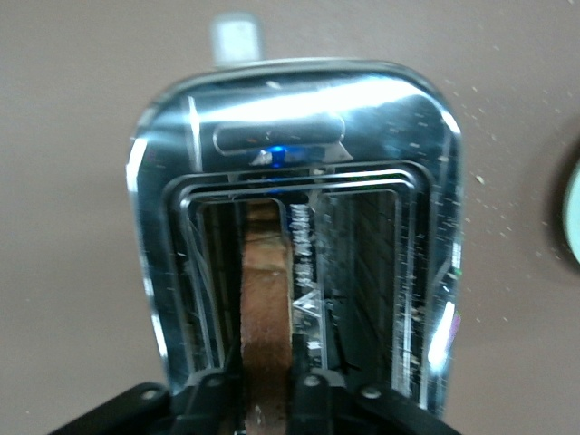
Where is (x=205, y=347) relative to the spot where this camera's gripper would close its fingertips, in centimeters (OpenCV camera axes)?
(-3.3, 0.1, 1.1)

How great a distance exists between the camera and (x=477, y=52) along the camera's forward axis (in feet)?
0.994

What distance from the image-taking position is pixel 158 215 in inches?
6.00

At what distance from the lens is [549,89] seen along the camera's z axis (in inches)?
12.39

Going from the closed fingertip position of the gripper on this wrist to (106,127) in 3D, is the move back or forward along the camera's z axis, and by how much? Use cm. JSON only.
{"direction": "forward", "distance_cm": 14.3}

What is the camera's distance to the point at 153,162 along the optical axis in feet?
0.475

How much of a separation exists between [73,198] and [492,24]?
40.3 cm

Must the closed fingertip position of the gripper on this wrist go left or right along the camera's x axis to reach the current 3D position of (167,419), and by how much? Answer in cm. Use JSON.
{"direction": "left", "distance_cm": 2.8}

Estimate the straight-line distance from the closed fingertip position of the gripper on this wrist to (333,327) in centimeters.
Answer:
3.4

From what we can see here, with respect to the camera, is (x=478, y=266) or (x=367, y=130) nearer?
(x=367, y=130)

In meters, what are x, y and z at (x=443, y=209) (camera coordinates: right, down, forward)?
(0.066, -0.005, 0.154)

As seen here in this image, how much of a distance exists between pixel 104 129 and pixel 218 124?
0.721 feet

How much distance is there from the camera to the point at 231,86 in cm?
13.8

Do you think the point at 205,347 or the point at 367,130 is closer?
the point at 367,130

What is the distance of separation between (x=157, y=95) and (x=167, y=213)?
0.631ft

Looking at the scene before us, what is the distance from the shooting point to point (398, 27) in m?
0.294

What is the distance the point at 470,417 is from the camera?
423 mm

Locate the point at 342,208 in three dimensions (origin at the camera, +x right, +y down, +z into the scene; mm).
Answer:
(22, -6, 158)

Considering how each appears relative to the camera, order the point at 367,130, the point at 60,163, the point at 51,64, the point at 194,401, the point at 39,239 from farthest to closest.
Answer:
the point at 39,239 > the point at 60,163 > the point at 51,64 > the point at 367,130 > the point at 194,401

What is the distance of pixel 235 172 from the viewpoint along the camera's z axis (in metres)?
0.146

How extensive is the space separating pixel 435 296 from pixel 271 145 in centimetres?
10.5

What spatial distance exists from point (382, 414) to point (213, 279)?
9.7 cm

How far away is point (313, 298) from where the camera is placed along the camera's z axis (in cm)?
16.5

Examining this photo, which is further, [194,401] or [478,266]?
[478,266]

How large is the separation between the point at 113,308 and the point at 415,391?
306 millimetres

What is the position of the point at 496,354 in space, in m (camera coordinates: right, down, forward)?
(0.232, 0.153, 0.398)

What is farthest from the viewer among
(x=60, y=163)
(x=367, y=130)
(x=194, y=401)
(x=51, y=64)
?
(x=60, y=163)
